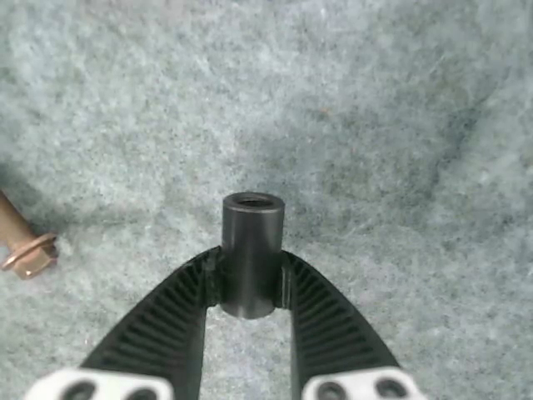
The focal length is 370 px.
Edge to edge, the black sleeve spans 0.7 inches.
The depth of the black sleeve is 4.3 inches.
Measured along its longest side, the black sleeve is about 1.5 inches.
